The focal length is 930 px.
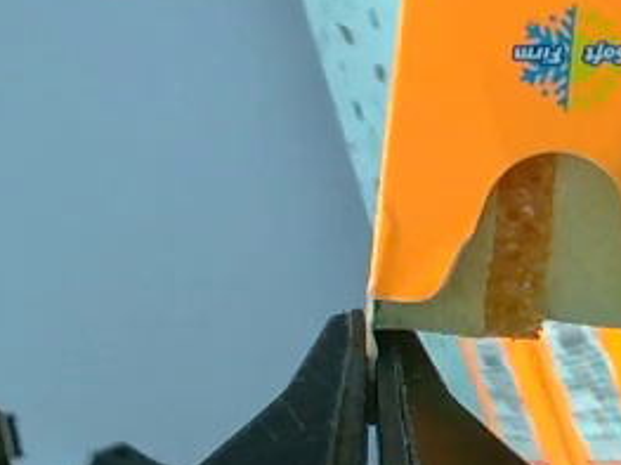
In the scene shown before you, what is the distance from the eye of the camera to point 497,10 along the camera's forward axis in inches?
4.73

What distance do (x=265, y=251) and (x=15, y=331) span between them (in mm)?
215

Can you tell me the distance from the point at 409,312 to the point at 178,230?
69.4 centimetres

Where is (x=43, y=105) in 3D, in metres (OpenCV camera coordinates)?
(-0.224, -0.108, 0.802)

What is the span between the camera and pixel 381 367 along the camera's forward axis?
0.396 ft

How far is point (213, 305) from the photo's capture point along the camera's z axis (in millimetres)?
805

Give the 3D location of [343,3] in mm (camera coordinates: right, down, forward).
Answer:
(25, -172, 697)

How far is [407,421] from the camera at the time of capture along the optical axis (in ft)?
0.33

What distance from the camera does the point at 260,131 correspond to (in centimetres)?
83.4

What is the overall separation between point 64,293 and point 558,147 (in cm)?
70.7

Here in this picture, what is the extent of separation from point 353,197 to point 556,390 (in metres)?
0.54

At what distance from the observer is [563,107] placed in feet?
0.39

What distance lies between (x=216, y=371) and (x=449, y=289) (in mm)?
690

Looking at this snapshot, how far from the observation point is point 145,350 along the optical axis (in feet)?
2.59

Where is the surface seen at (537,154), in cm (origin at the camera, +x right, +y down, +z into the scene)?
(3.0, -1.0, 12.1)

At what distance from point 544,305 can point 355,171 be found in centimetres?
68.2

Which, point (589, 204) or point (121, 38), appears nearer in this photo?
point (589, 204)

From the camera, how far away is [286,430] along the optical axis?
0.10 metres

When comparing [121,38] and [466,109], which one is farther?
[121,38]

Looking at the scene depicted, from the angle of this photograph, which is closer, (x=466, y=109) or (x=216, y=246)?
(x=466, y=109)

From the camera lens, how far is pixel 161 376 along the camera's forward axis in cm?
79.0
